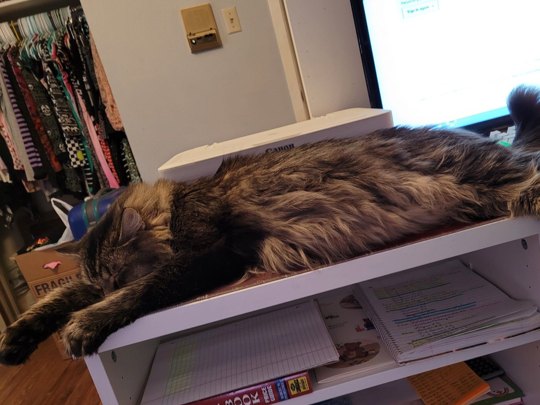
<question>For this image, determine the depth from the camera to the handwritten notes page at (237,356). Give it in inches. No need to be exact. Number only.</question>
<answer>26</answer>
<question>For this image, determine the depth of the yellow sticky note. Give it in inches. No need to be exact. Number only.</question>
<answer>27</answer>
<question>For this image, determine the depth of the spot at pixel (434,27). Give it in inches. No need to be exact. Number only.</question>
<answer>30</answer>
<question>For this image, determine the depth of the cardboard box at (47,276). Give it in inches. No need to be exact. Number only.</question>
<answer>55</answer>
